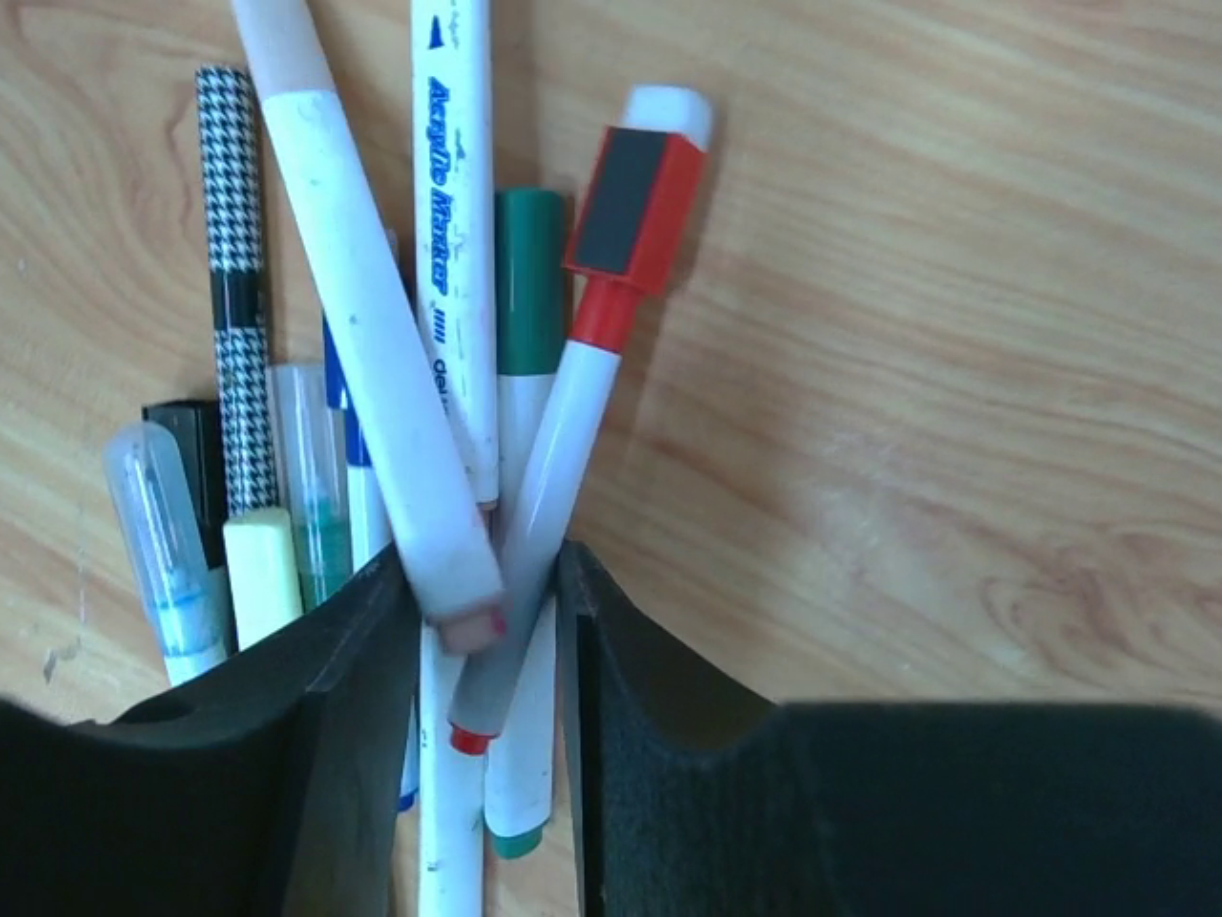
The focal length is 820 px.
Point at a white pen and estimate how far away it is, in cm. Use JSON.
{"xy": [369, 287], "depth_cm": 13.2}
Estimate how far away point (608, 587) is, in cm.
11.7
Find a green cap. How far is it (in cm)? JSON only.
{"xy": [529, 268], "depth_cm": 13.4}
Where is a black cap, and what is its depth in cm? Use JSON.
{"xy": [184, 430], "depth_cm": 15.8}
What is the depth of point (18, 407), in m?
0.177
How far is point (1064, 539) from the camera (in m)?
0.131
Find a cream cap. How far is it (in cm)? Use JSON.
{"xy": [260, 574], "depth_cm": 15.0}
